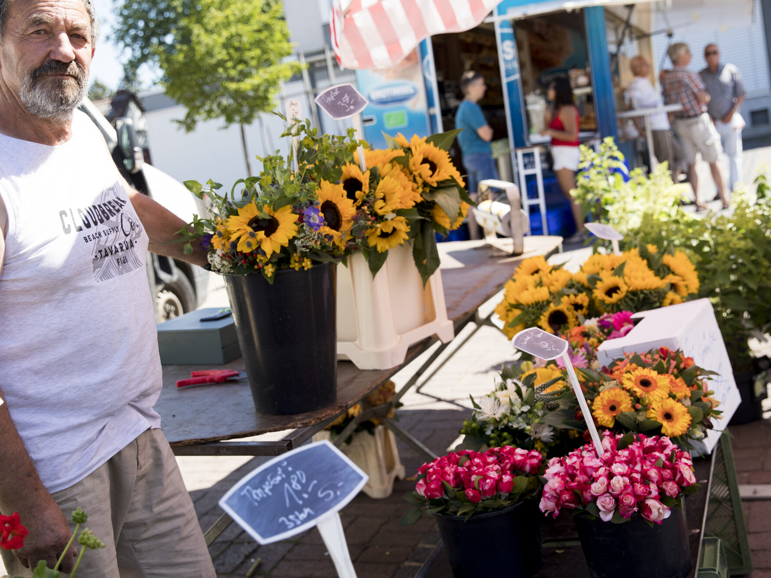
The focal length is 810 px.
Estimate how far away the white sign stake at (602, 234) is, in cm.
271.1
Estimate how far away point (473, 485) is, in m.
1.67
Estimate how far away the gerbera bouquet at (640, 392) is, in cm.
178.0
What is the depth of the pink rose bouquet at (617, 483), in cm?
155.9
